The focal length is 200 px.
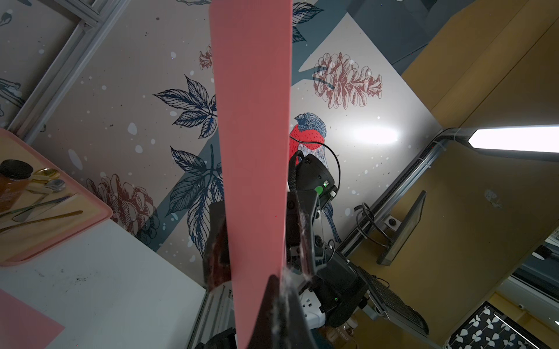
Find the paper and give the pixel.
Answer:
(250, 120)

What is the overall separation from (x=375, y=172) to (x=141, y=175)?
0.797 meters

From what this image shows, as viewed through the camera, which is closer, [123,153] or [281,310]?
[281,310]

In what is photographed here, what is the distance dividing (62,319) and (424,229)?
1.099m

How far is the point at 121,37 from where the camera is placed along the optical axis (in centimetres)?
57.6

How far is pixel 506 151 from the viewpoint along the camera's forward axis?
0.477 meters

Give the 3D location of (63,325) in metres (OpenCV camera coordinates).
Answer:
(-0.393, 0.266, 0.358)

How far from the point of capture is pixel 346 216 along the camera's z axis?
71.9cm

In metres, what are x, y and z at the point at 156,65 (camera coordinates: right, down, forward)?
(-0.369, -0.298, 0.593)

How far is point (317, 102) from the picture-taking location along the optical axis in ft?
2.126

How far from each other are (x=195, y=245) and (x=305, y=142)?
51.2 cm

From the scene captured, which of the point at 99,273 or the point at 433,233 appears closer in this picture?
the point at 99,273

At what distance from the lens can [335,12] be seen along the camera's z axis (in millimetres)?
606

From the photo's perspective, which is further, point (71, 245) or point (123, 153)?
point (123, 153)

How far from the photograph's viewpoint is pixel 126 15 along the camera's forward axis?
567 mm

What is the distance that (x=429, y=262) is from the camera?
32.83 inches

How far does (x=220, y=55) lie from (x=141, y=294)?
2.068 feet

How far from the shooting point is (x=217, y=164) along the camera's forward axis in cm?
65.5
